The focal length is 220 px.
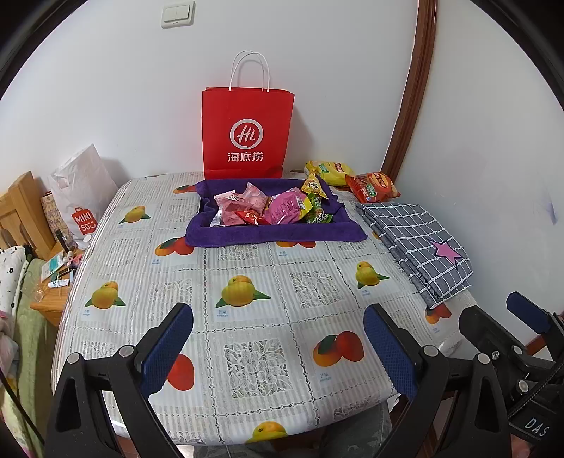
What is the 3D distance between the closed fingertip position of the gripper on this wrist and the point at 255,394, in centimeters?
18.0

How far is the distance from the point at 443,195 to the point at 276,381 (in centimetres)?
73.7

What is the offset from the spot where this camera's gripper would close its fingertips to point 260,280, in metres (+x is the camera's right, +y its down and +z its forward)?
(-0.030, 0.027, 0.233)

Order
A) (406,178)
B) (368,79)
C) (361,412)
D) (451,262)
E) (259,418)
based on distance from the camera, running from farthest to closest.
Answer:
1. (406,178)
2. (368,79)
3. (451,262)
4. (361,412)
5. (259,418)

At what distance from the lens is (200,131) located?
55.9 cm

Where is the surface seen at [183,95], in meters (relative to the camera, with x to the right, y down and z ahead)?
(-0.269, -0.424, 0.463)

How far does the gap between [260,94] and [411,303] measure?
569 mm

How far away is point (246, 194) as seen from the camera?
457 mm

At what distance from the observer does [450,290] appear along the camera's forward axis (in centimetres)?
35.2

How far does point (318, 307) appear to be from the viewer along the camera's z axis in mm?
332

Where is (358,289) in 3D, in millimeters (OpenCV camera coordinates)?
(146, 81, 368)

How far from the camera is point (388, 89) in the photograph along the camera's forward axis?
1.817 feet

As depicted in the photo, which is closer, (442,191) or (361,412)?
(361,412)

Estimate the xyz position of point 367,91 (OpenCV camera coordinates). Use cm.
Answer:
(30.6, -52.4, 55.7)

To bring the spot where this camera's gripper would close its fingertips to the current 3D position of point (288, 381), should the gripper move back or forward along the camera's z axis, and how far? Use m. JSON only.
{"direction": "forward", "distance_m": 0.111}

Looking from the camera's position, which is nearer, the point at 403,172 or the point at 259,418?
the point at 259,418

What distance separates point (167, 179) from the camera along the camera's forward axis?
1.936 feet

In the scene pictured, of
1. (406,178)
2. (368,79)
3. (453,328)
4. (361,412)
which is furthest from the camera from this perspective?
(406,178)

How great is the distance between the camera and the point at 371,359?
10.66 inches

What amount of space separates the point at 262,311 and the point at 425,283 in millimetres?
340

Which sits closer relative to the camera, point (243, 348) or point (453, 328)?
point (243, 348)

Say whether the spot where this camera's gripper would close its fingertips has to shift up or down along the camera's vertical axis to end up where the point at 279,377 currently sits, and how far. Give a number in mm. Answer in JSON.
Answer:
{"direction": "down", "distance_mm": 138}

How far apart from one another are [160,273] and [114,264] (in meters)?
0.115

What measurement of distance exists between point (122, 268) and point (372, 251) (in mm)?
525

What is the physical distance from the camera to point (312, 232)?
44.1cm

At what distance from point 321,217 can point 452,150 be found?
0.536 m

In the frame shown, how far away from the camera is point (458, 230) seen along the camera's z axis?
51.7 cm
